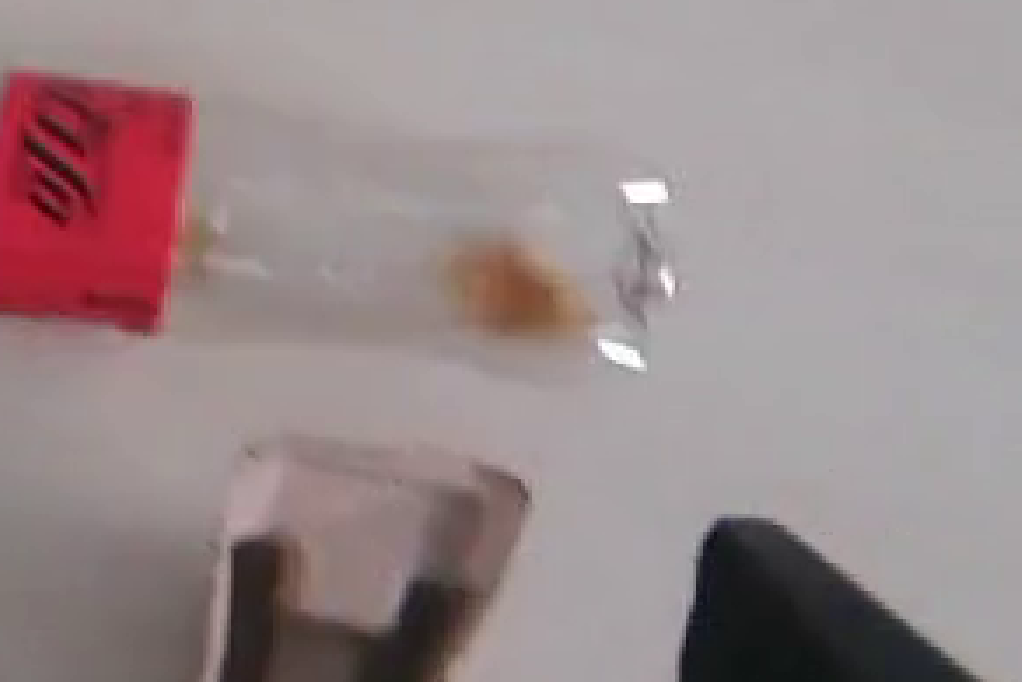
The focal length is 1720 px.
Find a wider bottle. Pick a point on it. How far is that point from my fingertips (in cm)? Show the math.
Where the fingertips would meet: at (256, 641), depth ≈ 12.0 cm
Wider bottle: at (64, 194), depth ≈ 38.7 cm
Ahead = object depth − fingertip depth = 38.7 − 12.0 = 26.7 cm
Right of the fingertips ≈ -4.4 cm
Down from the fingertips ≈ -3.0 cm
Total distance = √(ahead² + right² + down²) = √(26.7² + (-4.4)² + (-3.0)²) = 27.2 cm
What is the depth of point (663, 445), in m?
0.446
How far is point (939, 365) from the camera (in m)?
0.460
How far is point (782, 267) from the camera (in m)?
0.463
